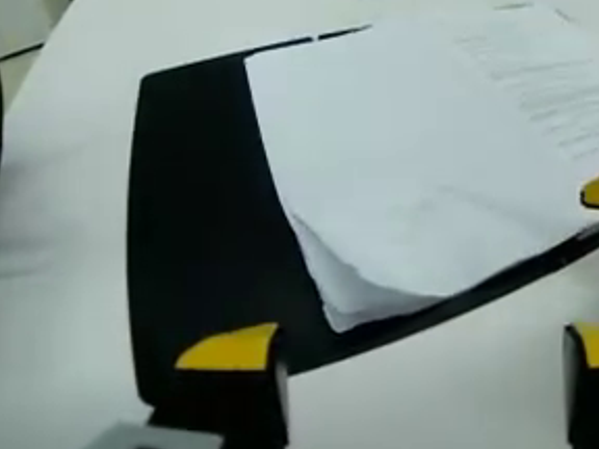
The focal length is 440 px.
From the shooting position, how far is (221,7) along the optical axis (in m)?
0.503

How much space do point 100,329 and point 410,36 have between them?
373 millimetres

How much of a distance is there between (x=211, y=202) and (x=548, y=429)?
24.2 cm

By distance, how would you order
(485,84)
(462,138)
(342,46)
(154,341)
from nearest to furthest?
(154,341)
(462,138)
(485,84)
(342,46)

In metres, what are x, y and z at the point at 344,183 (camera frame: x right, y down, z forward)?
(0.030, -0.027, 0.288)

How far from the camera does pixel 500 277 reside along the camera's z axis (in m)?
0.231

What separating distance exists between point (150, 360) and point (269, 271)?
0.090 m

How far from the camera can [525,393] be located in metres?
0.187

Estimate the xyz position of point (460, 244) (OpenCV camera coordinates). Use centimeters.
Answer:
(9.2, 1.3, 24.2)

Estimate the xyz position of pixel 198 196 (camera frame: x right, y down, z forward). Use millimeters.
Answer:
(-71, -17, 301)

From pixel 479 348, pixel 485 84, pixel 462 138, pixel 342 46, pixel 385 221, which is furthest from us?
pixel 342 46

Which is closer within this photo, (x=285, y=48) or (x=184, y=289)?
(x=184, y=289)

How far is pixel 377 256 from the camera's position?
0.248 m

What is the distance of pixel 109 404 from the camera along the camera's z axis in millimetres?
217

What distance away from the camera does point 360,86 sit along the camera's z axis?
13.90 inches

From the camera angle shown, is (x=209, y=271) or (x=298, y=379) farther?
(x=209, y=271)

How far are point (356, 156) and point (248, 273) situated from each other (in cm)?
11.2

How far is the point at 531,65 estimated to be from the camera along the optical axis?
341 millimetres

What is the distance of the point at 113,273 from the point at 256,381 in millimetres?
209

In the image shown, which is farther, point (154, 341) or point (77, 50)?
point (77, 50)

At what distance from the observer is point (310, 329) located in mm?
232

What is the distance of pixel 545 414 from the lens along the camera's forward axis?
0.178 m

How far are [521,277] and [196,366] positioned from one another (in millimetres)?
196
